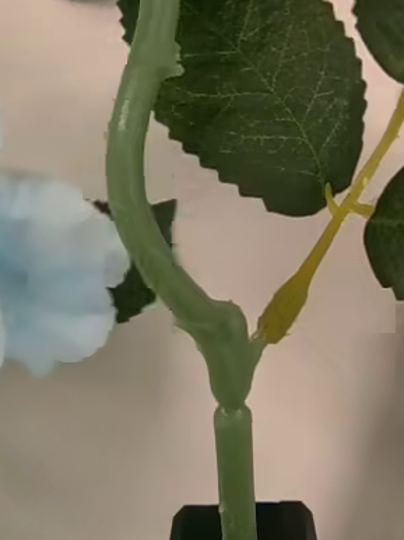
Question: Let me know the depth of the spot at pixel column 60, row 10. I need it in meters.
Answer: 0.214

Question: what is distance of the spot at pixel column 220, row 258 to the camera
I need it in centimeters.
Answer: 21.1

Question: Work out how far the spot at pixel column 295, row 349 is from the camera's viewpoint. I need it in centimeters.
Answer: 20.9

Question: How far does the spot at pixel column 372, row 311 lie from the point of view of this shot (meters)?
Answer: 0.208

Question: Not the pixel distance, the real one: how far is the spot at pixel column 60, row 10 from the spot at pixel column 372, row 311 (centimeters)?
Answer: 16.9

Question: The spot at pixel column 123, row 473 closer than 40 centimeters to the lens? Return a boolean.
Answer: true

